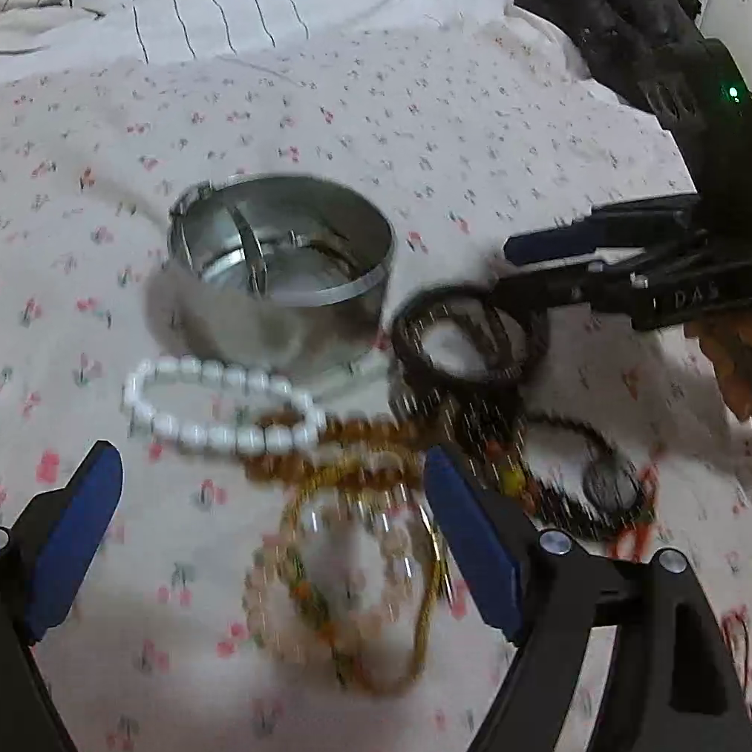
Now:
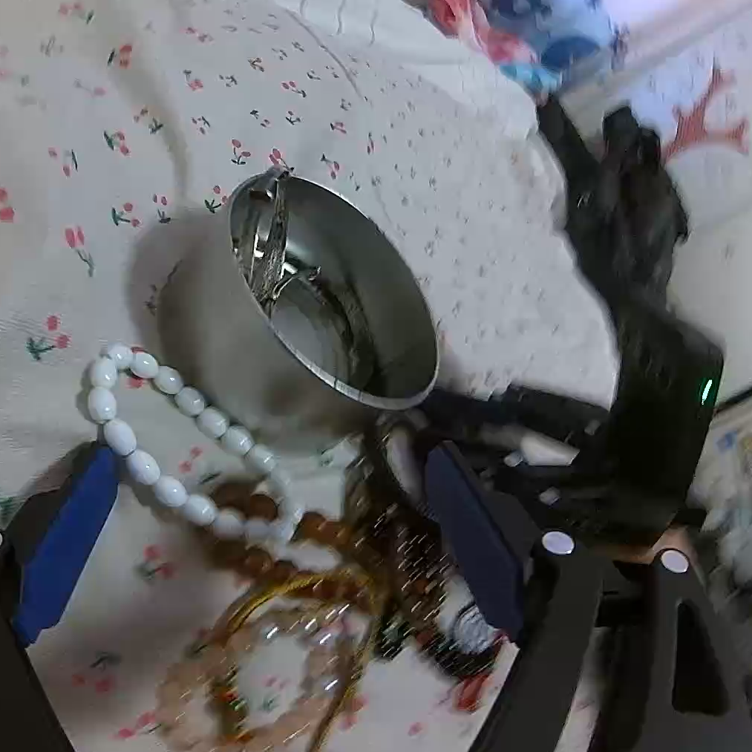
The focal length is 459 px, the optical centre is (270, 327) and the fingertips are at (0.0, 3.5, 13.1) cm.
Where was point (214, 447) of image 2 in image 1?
[237, 394]
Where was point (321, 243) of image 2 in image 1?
[291, 216]
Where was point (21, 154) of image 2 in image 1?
[37, 275]
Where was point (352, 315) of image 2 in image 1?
[347, 252]
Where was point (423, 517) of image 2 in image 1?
[477, 383]
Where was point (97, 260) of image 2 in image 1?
[115, 313]
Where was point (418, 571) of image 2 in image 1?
[488, 435]
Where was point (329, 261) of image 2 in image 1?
[308, 224]
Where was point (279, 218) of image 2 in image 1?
[237, 219]
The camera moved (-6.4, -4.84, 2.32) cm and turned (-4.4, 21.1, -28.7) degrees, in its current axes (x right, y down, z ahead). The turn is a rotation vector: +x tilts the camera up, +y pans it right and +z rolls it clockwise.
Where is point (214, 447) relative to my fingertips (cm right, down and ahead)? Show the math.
Match in image 1: (237, 394)
Lens distortion: small
Corrected for the turn = (237, 394) rotated by (4.4, -21.1, 28.7) degrees = (39, 293)
Shift in x = 39 - 214 = -175 px
Pixels from centre = 39 - 270 = -231 px
Depth = (focal length * move right - pixels from centre * move ahead) / shift = (459 * (-6.4) - (-231) * 2.32) / (-175) = (-2937.6 - (-535.92)) / (-175) = -2401.68 / (-175) = 13.7 cm
Right of the camera = (x - centre x) * depth / focal length = (214 - 270) * 13.7 / 459 = -1.7 cm
Down from the camera = (y - centre y) * depth / focal length = (447 - 327) * 13.7 / 459 = 3.6 cm
Offset = (right, down, depth) - fingertips = (-1.7, 3.6, 13.7) - (0.0, 3.5, 13.1) = (-1.7, 0.1, 0.6) cm
Would closing now pinch that exact spot? maybe
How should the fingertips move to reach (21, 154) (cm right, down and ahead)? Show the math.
Match in image 1: (37, 275)
Lens distortion: noticeable, but triangulation still works here
Corrected for the turn = (37, 275) rotated by (4.4, -21.1, 28.7) degrees = (-149, 26)
Shift in x = -149 - 21 = -170 px
Pixels from centre = -149 - 270 = -419 px
Depth = (focal length * move right - pixels from centre * move ahead) / shift = (459 * (-6.4) - (-419) * 2.32) / (-170) = (-2937.6 - (-972.08)) / (-170) = -1965.52 / (-170) = 11.6 cm
Right of the camera ~ -7.5 cm
Down from the camera ~ -5.2 cm
Offset = (right, down, depth) - fingertips = (-7.5, -5.2, 11.6) - (0.0, 3.5, 13.1) = (-7.5, -8.7, -1.5) cm
Would closing now pinch that exact spot? no
